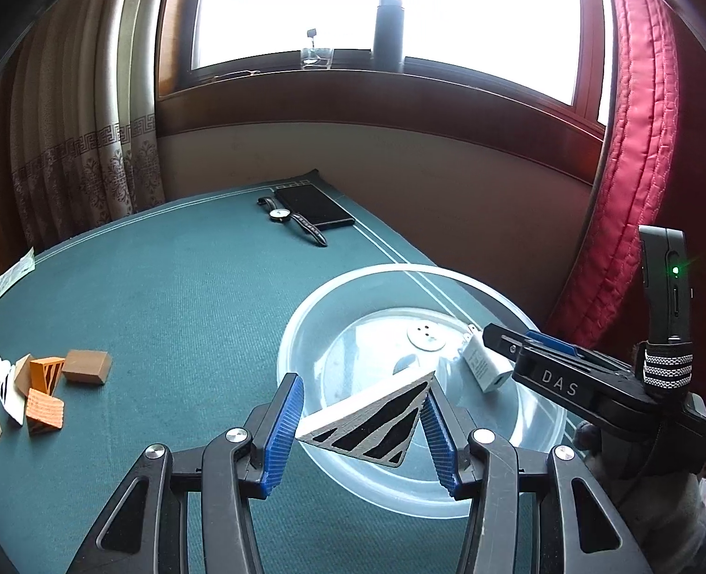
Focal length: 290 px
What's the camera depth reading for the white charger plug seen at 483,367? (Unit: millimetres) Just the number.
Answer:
203
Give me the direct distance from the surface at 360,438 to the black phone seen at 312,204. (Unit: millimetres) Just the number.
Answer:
396
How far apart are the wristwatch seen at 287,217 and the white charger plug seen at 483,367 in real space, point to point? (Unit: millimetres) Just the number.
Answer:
326
